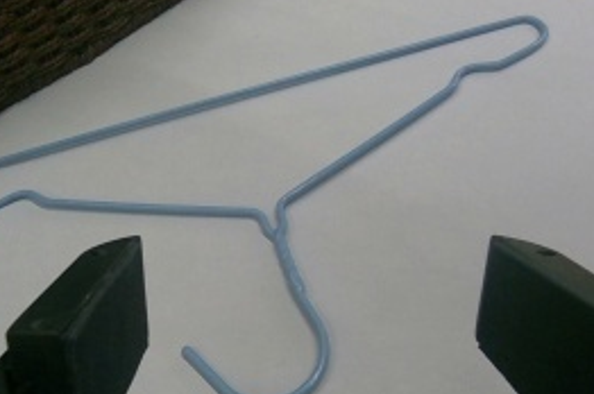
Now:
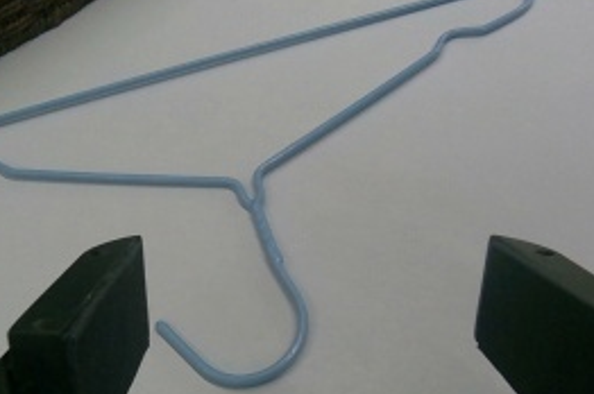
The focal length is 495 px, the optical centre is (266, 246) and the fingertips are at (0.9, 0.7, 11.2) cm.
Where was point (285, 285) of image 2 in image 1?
[306, 313]
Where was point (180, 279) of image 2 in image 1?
[206, 306]
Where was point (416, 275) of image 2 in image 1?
[434, 303]
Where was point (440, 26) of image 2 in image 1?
[457, 61]
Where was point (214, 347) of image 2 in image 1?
[238, 373]
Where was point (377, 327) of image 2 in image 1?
[397, 354]
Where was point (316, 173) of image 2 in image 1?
[337, 203]
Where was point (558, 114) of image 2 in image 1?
[573, 146]
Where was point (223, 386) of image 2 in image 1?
out of view
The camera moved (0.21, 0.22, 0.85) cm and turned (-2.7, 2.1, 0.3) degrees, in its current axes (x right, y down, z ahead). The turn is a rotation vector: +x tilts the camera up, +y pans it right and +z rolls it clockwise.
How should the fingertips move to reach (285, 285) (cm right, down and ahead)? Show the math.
Match in image 1: (306, 313)
Lens distortion: small
With the camera's turn undone = (306, 313) rotated by (2.7, -2.1, -0.3) degrees = (288, 289)
Parallax in y = 289 - 285 = 4 px, too small to triangulate
Depth by eye ≈ 20.4 cm
Right of the camera = (x - centre x) × depth / focal length = (285 - 266) × 20.4 / 495 = 0.8 cm
Down from the camera = (y - centre y) × depth / focal length = (285 - 246) × 20.4 / 495 = 1.6 cm
Offset = (right, down, depth) - fingertips = (0.8, 1.6, 20.4) - (0.9, 0.7, 11.2) = (-0.1, 0.9, 9.2) cm
Between the fingers? no
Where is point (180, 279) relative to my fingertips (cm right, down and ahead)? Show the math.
Match in image 1: (206, 306)
Lens distortion: small
With the camera's turn undone = (206, 306) rotated by (2.7, -2.1, -0.3) degrees = (188, 283)
Parallax in x = 188 - 180 = 8 px, too small to triangulate
Depth by eye ≈ 21.3 cm
Right of the camera = (x - centre x) × depth / focal length = (180 - 266) × 21.3 / 495 = -3.7 cm
Down from the camera = (y - centre y) × depth / focal length = (279 - 246) × 21.3 / 495 = 1.4 cm
Offset = (right, down, depth) - fingertips = (-3.7, 1.4, 21.3) - (0.9, 0.7, 11.2) = (-4.6, 0.7, 10.1) cm
Between the fingers? no
